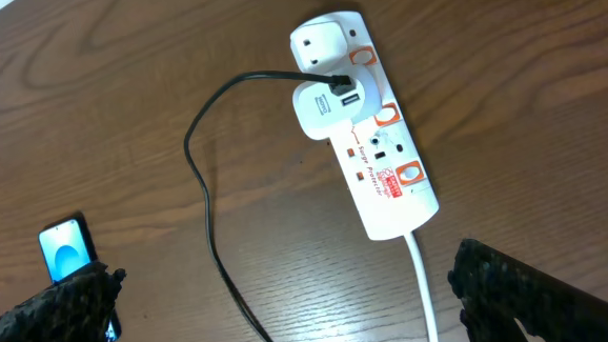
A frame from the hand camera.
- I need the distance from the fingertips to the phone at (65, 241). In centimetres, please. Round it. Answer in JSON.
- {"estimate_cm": 42}
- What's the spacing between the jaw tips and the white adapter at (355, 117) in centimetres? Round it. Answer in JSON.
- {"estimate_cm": 20}
